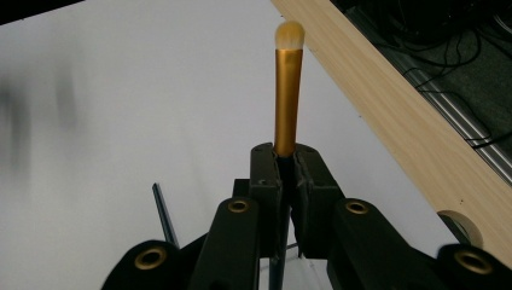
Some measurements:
[INFO] the makeup brush at <290, 30> estimated length: 4.6 cm.
[INFO] the bare wooden strip at <463, 189> vs the makeup brush at <290, 30> closest: The makeup brush.
[INFO] real distance the makeup brush at <290, 30> to the bare wooden strip at <463, 189>: 31.9 cm.
